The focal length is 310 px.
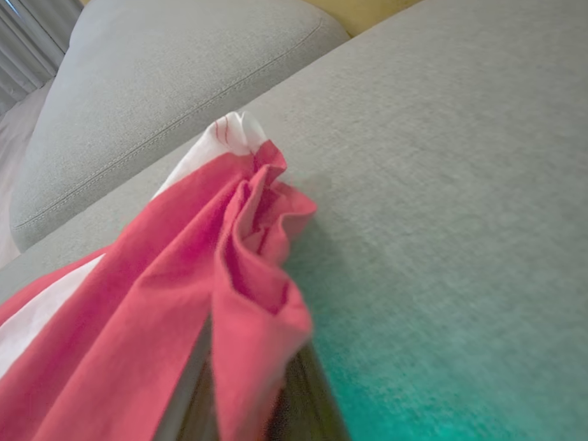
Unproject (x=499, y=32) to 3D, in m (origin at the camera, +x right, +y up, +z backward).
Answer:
(0.123, 0.112, -0.209)

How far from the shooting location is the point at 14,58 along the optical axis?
8.207ft

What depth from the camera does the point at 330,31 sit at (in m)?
0.42

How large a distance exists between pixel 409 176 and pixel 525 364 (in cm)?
8.4

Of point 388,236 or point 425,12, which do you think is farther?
point 425,12

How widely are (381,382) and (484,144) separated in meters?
0.11

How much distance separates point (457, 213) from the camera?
13.1cm

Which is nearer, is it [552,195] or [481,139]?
[552,195]

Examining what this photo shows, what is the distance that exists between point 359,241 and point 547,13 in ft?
0.65

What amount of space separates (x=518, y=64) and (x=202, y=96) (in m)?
0.32

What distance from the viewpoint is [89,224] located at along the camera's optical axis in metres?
0.24

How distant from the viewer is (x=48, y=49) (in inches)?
101.97

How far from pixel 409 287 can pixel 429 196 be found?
0.04 meters

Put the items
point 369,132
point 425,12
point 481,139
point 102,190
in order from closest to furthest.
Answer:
point 481,139, point 369,132, point 425,12, point 102,190

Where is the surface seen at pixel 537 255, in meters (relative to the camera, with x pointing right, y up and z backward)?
(0.080, -0.012, -0.112)

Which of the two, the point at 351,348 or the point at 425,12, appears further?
the point at 425,12

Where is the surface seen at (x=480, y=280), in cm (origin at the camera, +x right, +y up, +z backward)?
(6.2, -2.0, -11.2)

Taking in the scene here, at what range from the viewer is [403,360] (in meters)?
0.10

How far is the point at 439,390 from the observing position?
9.5cm

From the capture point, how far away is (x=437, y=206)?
5.34 inches

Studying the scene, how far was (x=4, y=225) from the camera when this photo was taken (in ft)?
3.86

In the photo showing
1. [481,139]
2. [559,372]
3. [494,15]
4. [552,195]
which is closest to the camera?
[559,372]

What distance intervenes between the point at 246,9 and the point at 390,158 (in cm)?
44.9
